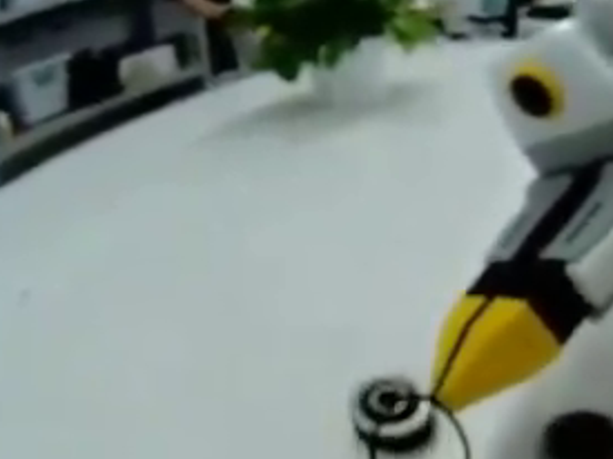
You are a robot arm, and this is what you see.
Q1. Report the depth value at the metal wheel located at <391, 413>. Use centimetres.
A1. 21.6 centimetres.

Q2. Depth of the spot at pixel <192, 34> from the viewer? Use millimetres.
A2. 2829 millimetres.

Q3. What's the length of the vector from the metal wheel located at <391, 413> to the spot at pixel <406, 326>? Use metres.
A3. 0.092 metres.

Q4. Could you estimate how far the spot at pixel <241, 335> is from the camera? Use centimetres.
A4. 32.5 centimetres.

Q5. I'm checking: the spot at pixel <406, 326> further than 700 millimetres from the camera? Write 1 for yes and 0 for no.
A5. 0

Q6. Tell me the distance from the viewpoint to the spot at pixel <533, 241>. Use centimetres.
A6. 18.7 centimetres.

